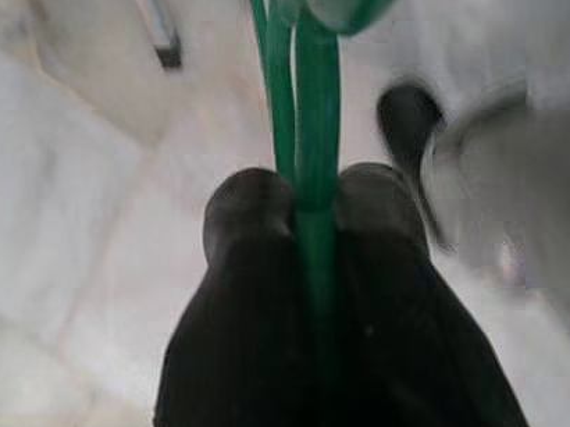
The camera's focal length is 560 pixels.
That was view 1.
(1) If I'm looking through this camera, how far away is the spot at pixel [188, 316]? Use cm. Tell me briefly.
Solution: The distance between the lens and the spot at pixel [188, 316] is 7 cm.
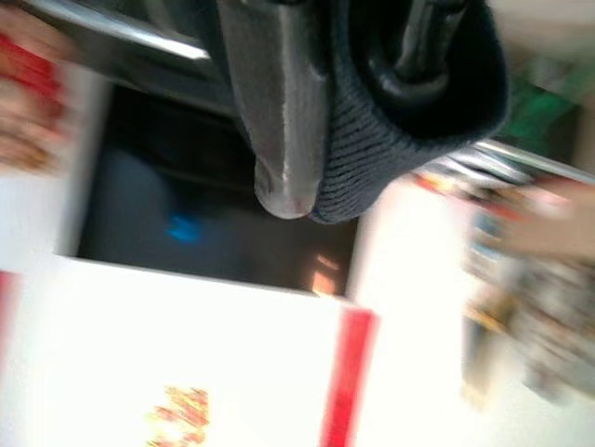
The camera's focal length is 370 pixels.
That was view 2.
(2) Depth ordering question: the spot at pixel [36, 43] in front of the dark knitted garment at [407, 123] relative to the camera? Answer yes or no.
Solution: no
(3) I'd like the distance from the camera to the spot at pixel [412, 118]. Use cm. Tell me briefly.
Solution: The z-distance from the camera to the spot at pixel [412, 118] is 9 cm.
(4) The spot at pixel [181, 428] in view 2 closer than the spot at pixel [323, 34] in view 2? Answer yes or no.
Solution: no
